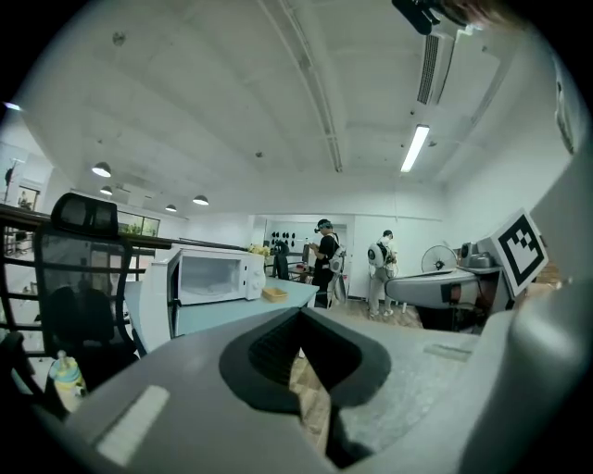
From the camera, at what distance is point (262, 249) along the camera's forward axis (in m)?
0.883

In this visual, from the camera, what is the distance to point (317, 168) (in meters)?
3.661

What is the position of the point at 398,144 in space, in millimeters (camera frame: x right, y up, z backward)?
(2062, 1905, -2179)

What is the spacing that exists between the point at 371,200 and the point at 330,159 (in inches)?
56.29

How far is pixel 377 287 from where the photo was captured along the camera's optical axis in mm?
2333

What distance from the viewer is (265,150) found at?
3.123 meters

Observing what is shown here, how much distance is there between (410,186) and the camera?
2.895m

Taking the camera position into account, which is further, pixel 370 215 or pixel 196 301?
pixel 370 215

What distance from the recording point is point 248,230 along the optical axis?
172.32 inches

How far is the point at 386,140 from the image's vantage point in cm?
217.8

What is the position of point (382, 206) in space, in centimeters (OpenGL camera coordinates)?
(205.1, 75.8, -306.9)

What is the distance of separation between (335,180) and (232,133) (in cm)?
277.1

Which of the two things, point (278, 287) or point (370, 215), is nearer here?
point (278, 287)

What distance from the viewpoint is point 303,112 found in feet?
6.482

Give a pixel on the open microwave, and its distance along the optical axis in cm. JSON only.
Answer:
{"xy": [208, 275], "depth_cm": 75.1}

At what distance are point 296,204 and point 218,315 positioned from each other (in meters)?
3.469

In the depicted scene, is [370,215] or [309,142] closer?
[309,142]

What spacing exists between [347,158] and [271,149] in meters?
1.856
